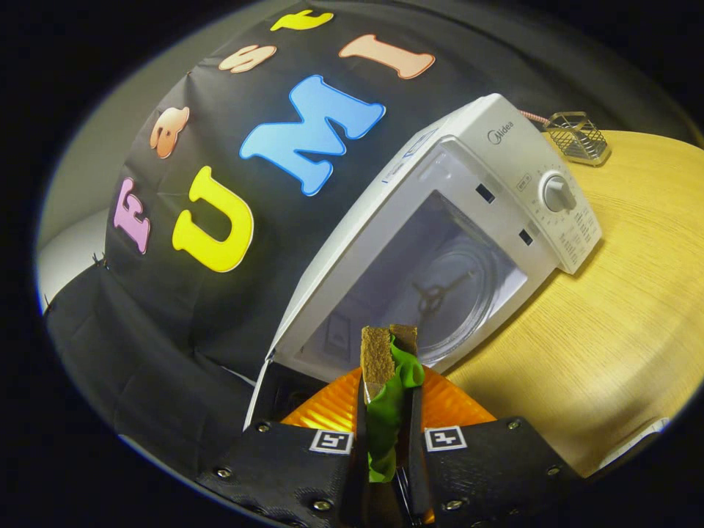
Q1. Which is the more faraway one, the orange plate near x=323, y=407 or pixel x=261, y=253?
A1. Pixel x=261, y=253.

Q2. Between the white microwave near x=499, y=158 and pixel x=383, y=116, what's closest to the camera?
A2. The white microwave near x=499, y=158.

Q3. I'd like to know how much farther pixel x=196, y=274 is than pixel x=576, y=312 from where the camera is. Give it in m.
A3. 0.545 m.

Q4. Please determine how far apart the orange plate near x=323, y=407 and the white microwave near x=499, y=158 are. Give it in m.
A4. 0.211 m.

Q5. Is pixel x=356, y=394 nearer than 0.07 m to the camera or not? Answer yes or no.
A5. No.

